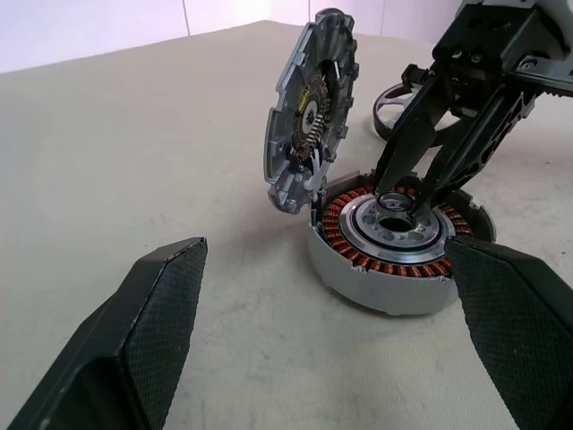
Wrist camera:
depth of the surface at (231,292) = 148 mm
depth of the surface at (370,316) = 137 mm
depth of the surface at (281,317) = 138 mm
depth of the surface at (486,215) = 144 mm
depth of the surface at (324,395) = 112 mm
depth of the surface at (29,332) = 134 mm
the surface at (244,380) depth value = 117 mm
